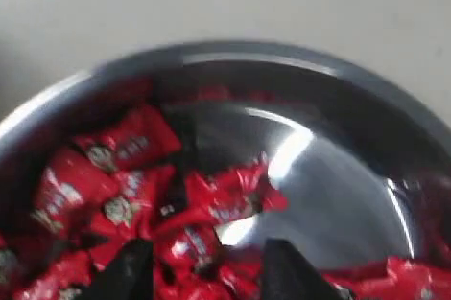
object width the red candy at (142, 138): 20mm
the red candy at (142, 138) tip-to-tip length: 34mm
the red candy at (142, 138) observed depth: 192mm
